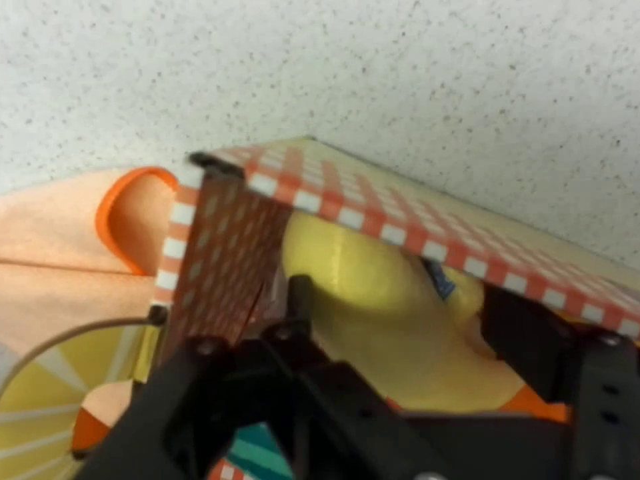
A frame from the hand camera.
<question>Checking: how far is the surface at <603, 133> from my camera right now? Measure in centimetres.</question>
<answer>Around 19.5 centimetres</answer>
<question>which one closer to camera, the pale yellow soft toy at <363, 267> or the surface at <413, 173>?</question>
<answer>The pale yellow soft toy at <363, 267></answer>
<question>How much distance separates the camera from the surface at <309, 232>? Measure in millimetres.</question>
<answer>Around 163 millimetres</answer>
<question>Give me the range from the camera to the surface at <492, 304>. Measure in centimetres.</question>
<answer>Around 16.0 centimetres</answer>
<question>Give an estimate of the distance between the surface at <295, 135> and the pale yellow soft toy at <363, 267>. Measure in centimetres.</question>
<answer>Around 7.3 centimetres</answer>
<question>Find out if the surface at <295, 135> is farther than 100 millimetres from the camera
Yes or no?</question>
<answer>Yes</answer>
